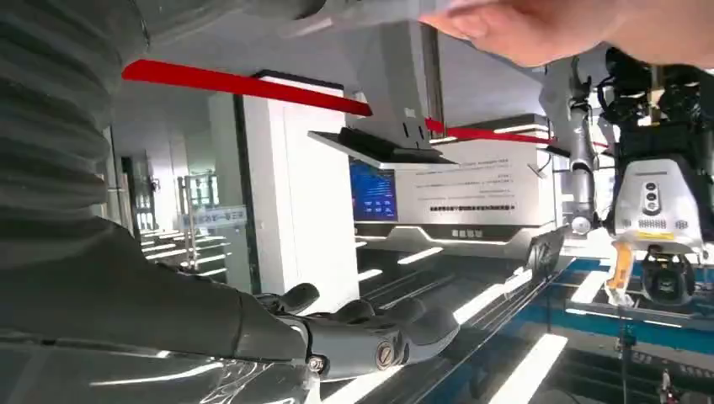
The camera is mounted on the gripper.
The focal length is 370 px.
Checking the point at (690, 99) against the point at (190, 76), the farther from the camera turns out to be the point at (690, 99).
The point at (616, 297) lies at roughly 1.6 meters from the camera.
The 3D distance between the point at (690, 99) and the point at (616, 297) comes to 0.9 meters.
